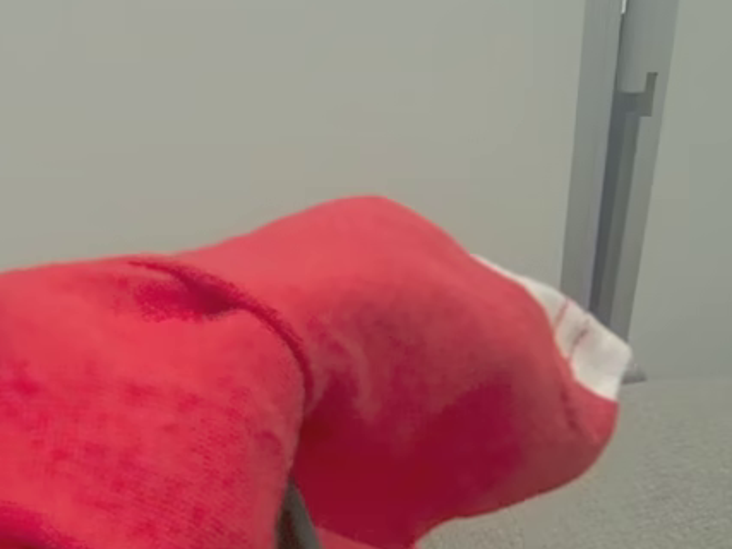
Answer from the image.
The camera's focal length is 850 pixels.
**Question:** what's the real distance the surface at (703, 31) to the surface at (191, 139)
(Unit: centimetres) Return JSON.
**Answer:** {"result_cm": 41.7}

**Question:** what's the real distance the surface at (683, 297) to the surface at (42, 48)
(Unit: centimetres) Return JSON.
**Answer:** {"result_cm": 59.6}

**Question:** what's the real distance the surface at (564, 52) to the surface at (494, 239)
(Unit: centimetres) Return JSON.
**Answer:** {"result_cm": 15.8}

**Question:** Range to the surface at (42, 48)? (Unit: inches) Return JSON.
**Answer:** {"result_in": 25.0}

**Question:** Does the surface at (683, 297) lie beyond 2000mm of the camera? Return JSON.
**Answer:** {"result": false}

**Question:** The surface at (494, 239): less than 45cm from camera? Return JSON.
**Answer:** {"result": false}

